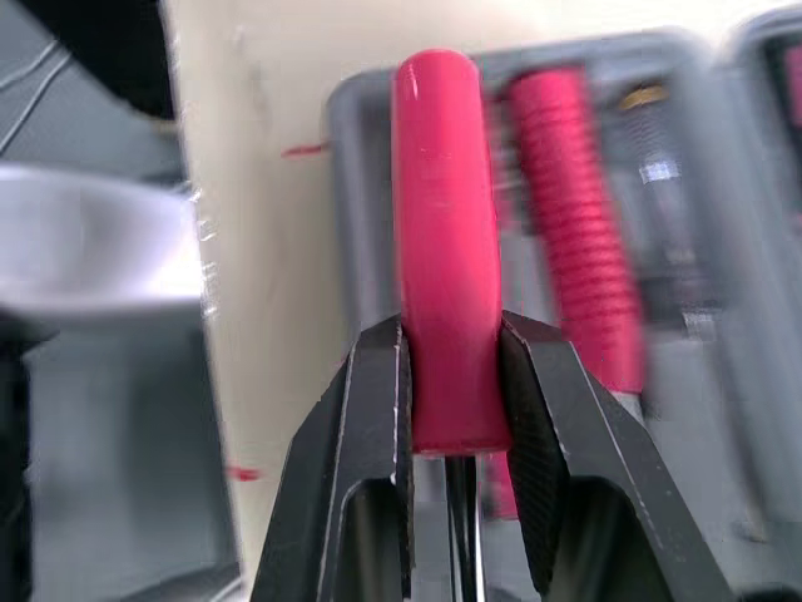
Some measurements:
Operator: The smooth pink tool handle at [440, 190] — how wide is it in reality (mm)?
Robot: 19 millimeters
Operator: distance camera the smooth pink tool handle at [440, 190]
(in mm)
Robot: 93 millimeters
